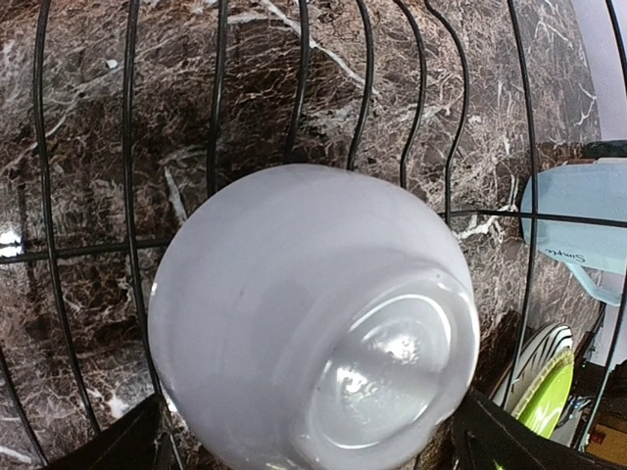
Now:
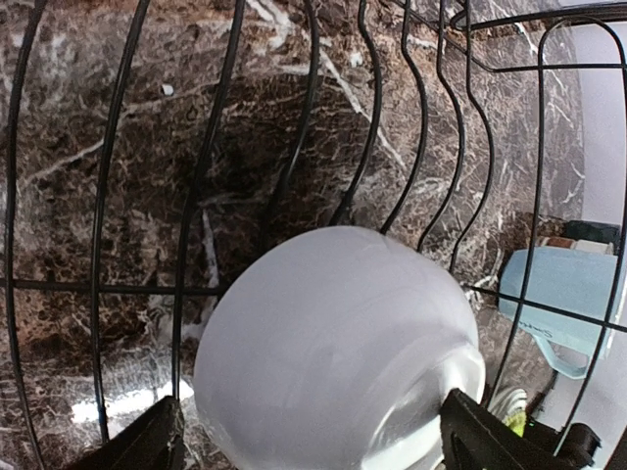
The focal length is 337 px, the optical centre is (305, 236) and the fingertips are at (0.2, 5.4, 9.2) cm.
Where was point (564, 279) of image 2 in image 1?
[589, 195]
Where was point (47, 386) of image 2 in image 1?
[45, 368]
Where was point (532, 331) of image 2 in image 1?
[563, 258]
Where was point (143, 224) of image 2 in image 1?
[108, 192]
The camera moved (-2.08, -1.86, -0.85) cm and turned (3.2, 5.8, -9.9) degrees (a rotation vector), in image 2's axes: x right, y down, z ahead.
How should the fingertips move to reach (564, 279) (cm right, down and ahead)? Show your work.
Match in image 1: (589, 195)
Lens distortion: too large to triangulate
Depth by eye ≈ 20.3 cm
Right of the camera ≈ 19.9 cm
Down from the camera ≈ 3.3 cm
From the fingertips = (right, down, depth) − fingertips = (19.9, 3.3, 20.3) − (0.2, 5.4, 9.2) = (19.7, -2.1, 11.1) cm
Between the fingers? no
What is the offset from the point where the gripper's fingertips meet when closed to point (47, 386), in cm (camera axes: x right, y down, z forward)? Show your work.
Match in image 1: (45, 368)
Lens distortion: too large to triangulate
Depth by eye ≈ 9.1 cm
Right of the camera ≈ -9.6 cm
Down from the camera ≈ 5.6 cm
From the fingertips = (right, down, depth) − fingertips = (-9.6, 5.6, 9.1) − (0.2, 5.4, 9.2) = (-9.8, 0.2, -0.1) cm
Between the fingers? no
